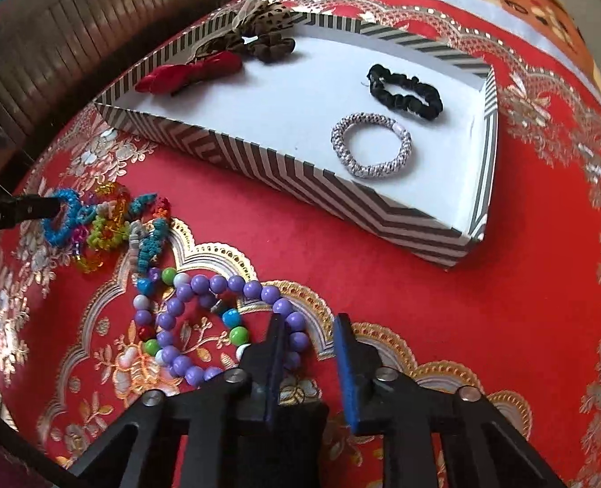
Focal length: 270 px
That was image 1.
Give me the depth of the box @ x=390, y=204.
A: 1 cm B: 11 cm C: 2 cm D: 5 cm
B
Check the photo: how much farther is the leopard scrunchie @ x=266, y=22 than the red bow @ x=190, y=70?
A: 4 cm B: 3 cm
A
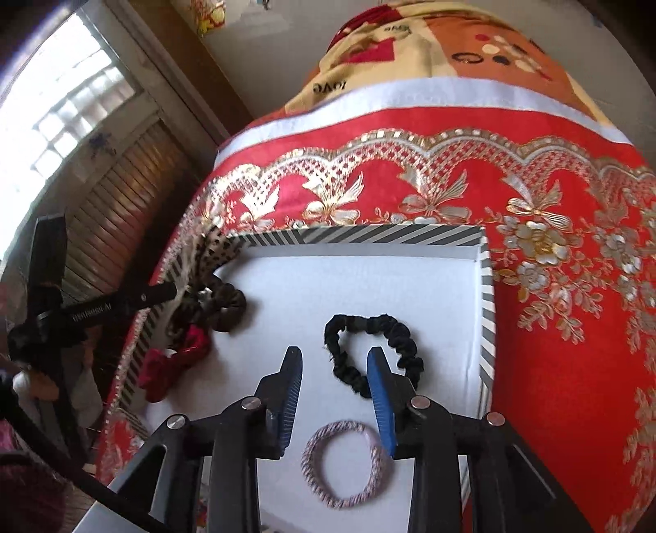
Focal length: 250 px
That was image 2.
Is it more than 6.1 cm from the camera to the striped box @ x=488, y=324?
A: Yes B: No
A
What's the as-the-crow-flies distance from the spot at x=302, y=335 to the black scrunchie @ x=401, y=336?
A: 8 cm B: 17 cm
A
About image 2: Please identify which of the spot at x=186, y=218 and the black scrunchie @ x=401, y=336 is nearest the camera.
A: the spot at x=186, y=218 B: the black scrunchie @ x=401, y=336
B
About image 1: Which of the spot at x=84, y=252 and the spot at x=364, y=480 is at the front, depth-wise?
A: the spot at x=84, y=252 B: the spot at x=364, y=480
B
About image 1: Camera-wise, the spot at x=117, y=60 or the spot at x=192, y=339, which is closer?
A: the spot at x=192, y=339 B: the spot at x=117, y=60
A
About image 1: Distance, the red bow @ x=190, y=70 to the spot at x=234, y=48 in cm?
6 cm
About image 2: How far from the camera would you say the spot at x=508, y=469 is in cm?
4 cm
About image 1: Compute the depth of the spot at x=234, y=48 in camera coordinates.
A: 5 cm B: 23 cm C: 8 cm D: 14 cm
B
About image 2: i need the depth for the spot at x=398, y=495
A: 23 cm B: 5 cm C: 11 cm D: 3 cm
C
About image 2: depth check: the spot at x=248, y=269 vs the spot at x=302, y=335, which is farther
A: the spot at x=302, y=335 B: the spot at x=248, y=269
B
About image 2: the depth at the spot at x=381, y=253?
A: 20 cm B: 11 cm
A
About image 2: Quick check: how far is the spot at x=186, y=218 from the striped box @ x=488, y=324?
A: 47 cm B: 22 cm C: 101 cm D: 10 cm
A
